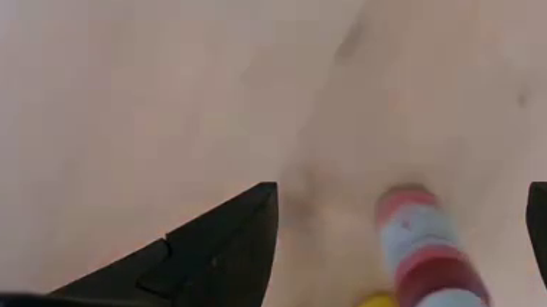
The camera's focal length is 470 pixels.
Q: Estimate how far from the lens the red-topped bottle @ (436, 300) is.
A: 15.9cm from the camera.
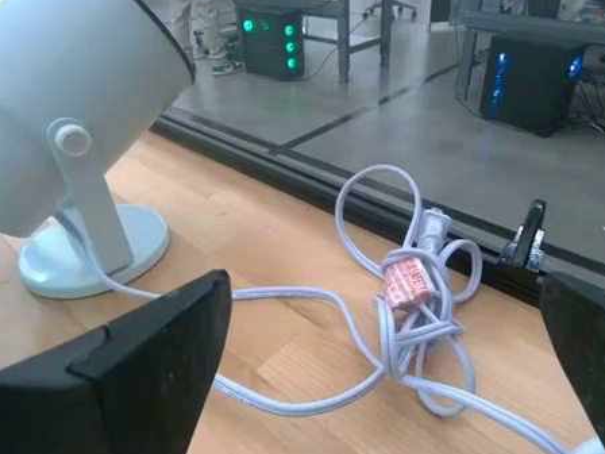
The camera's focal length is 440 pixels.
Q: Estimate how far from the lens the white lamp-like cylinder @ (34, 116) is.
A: 25.1cm from the camera.
